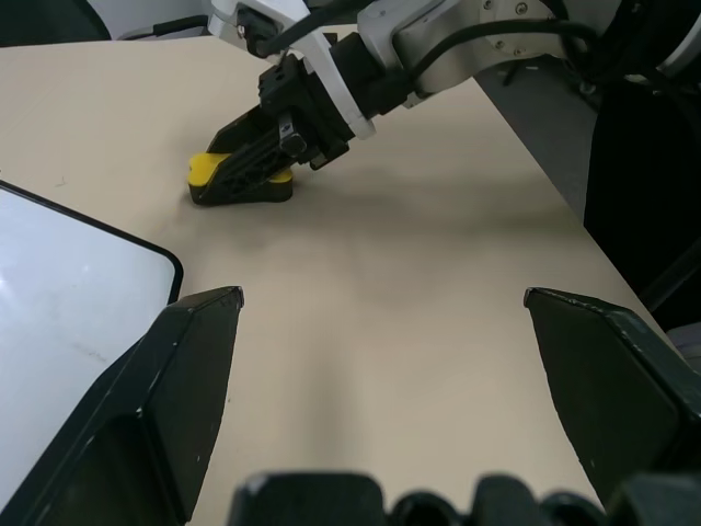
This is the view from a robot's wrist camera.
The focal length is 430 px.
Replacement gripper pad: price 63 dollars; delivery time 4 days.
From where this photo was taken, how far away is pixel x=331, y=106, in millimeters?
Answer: ~259 millimetres.
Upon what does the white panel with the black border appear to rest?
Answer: The beige tabletop
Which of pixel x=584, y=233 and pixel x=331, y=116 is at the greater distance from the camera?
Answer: Pixel x=584, y=233.
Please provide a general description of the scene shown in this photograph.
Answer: The photograph shows a light beige tabletop viewed from above a pair of black gripper fingers. Across the table, a white and black robotic arm reaches down and holds a yellow and black object against the surface. Part of a white panel with a black border is visible at the left.
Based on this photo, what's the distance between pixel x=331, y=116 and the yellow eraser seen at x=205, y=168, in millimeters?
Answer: ~99 millimetres.
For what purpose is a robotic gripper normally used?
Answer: Grasping and holding objects
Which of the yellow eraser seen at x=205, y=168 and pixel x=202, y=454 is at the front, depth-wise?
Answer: Pixel x=202, y=454.
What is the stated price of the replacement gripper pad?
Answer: 63 dollars
